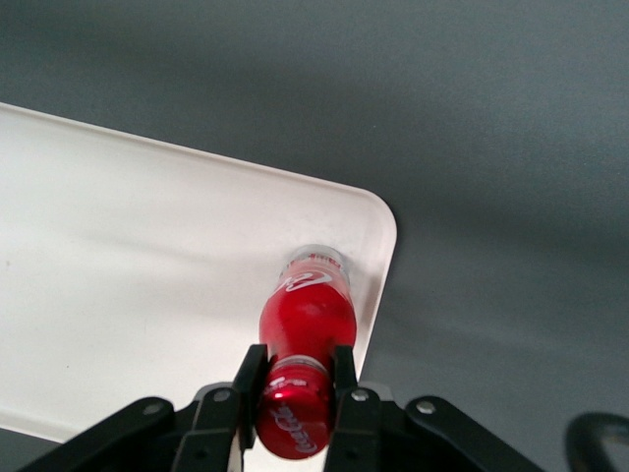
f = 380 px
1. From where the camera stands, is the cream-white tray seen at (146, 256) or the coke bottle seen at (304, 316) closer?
the coke bottle
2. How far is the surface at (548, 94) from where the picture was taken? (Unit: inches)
11.3 in
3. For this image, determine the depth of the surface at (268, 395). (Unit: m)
0.123 m
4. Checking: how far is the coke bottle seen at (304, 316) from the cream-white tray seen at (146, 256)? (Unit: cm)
20.0 cm
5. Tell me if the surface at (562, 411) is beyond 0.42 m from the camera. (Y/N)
N
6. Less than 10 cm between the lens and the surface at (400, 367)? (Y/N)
N
